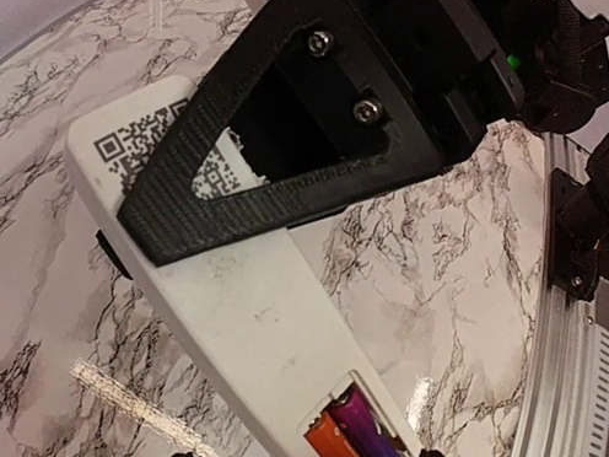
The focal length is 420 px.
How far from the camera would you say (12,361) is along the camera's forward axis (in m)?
0.25

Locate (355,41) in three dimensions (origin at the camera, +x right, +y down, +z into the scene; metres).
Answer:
(0.013, -0.048, 0.099)

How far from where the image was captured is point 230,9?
1.835 feet

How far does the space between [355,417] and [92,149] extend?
93mm

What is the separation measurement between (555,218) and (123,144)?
50.3 centimetres

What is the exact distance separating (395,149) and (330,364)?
57 millimetres

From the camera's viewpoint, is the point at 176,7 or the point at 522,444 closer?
the point at 522,444

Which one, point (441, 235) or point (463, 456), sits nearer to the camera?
point (463, 456)

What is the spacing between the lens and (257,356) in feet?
0.30

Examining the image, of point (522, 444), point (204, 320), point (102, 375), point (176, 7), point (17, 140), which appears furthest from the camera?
point (176, 7)

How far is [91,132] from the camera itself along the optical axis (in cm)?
8.0

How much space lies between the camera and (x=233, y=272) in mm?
92

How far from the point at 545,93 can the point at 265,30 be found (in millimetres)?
150

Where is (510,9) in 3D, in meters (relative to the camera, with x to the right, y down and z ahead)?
(0.087, -0.095, 0.146)

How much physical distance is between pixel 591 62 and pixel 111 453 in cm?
37.4

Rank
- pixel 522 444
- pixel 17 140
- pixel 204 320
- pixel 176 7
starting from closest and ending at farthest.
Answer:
pixel 204 320 → pixel 522 444 → pixel 17 140 → pixel 176 7

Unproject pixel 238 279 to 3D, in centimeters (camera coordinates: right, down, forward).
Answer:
(-1.5, 1.1, 9.2)

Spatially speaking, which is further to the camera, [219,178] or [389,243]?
[389,243]

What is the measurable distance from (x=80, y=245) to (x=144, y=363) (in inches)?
4.60

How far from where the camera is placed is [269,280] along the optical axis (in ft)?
0.32

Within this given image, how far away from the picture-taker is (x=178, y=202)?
81 millimetres

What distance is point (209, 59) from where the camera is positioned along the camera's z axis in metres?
0.48

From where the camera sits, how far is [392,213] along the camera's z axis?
0.40 m
